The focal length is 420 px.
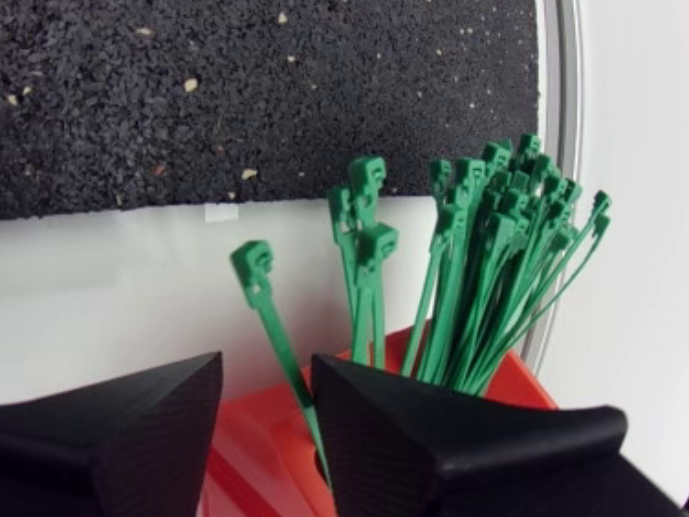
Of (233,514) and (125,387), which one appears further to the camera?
(233,514)

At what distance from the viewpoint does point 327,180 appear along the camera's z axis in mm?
171

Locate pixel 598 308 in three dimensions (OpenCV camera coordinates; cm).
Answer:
(31.3, 6.1, 43.9)

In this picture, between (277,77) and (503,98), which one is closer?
(277,77)

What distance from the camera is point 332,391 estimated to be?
0.084 m

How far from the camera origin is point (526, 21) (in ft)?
0.991

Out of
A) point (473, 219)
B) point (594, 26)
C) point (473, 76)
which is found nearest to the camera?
point (473, 219)

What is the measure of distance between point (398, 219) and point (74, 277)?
0.532 feet

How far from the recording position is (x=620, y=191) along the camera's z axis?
40.4cm

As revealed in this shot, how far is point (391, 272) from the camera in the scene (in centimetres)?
23.6

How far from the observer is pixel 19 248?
0.098m

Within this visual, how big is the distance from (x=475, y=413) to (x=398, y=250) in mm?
180

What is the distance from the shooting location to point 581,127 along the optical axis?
406 mm

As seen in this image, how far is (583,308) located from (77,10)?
539mm

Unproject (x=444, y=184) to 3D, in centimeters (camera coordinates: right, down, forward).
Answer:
(3.7, -2.7, 14.7)

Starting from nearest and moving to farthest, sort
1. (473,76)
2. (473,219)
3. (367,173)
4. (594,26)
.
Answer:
(367,173)
(473,219)
(473,76)
(594,26)

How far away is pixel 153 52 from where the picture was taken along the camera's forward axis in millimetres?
105

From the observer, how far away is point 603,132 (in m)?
0.407

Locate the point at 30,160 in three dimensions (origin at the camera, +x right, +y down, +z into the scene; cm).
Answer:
(-8.4, -2.7, 8.7)

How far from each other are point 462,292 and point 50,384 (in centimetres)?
14.8

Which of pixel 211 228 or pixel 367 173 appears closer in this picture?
pixel 367 173

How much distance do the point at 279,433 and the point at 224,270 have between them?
72 millimetres
